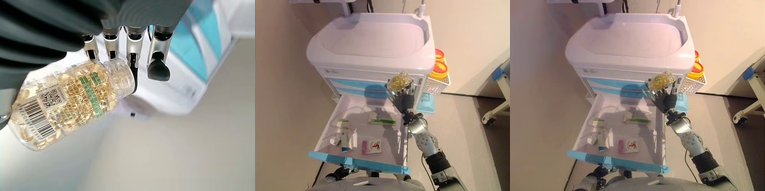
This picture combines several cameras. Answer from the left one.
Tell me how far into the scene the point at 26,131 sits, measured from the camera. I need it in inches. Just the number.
3.3
